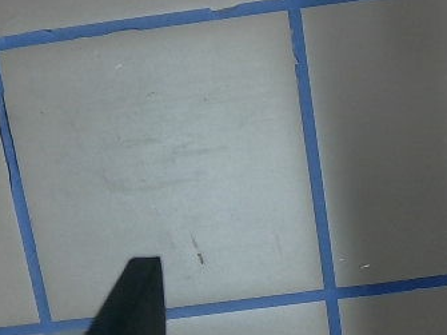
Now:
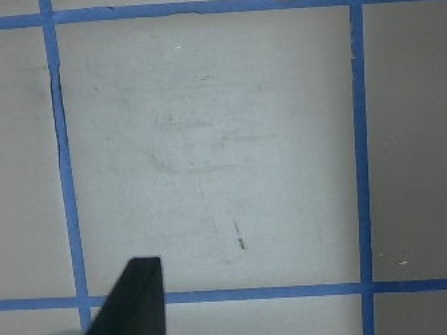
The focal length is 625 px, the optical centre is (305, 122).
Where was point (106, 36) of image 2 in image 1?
[47, 60]
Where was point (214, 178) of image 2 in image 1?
[167, 194]
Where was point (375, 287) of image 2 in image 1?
[339, 293]
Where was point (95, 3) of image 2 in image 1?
[34, 27]
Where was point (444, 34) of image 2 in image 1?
[386, 32]
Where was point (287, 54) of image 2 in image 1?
[230, 64]
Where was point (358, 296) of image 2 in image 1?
[322, 304]
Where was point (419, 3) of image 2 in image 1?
[358, 3]
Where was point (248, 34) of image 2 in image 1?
[189, 46]
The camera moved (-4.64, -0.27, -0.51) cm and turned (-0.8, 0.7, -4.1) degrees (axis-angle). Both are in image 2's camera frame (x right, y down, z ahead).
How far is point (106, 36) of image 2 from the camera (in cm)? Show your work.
In image 1: (47, 60)
Lens distortion: small
With the camera's turn undone = (47, 60) rotated by (0.8, -0.7, 4.1) degrees = (43, 32)
Shift in x = 43 - 106 = -63 px
Pixels from centre = 43 - 305 = -262 px
Depth = (focal length * move right - pixels from centre * move ahead) / shift = (625 * (-4.64) - (-262) * (-0.51)) / (-63) = (-2900 - 133.62) / (-63) = -3033.62 / (-63) = 48.2 cm
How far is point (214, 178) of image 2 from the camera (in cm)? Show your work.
In image 1: (167, 194)
Lens distortion: small
With the camera's turn undone = (167, 194) rotated by (0.8, -0.7, 4.1) degrees = (155, 175)
Shift in x = 155 - 214 = -59 px
Pixels from centre = 155 - 305 = -150 px
Depth = (focal length * move right - pixels from centre * move ahead) / shift = (625 * (-4.64) - (-150) * (-0.51)) / (-59) = (-2900 - 76.5) / (-59) = -2976.5 / (-59) = 50.4 cm
